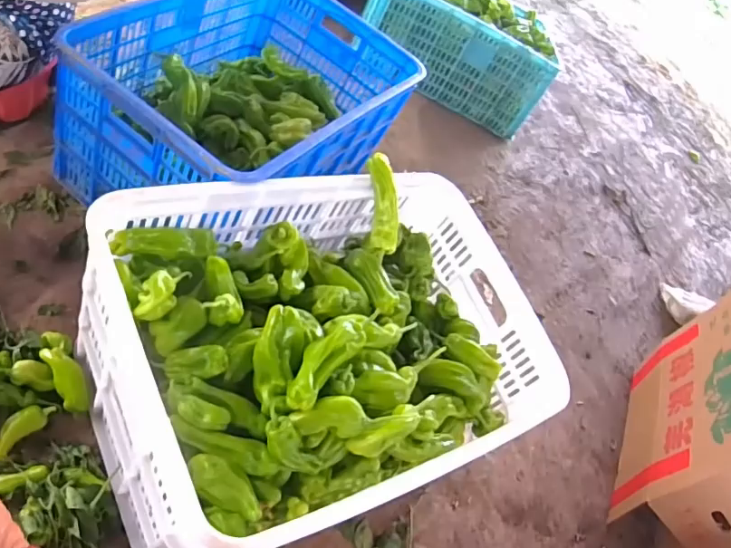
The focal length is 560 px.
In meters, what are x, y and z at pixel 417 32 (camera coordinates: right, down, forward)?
(0.193, -0.684, 1.503)

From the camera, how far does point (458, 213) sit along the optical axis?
0.930m

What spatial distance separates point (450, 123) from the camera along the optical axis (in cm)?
167.3

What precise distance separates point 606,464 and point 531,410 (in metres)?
0.592

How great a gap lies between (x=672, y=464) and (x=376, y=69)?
3.348 feet

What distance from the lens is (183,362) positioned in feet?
1.983

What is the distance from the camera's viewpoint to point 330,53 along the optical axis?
46.26 inches

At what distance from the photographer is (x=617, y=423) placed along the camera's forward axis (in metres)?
1.269

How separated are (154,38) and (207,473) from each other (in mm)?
788

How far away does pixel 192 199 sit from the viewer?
0.649 metres

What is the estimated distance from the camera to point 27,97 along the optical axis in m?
0.924

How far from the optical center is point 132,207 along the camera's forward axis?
0.602m

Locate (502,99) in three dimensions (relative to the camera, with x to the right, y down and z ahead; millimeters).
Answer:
(443, -521, 1614)

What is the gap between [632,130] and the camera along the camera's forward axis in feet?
8.075

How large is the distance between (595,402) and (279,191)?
940 mm

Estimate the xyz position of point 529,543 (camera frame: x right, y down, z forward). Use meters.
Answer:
(0.365, 0.504, 0.994)
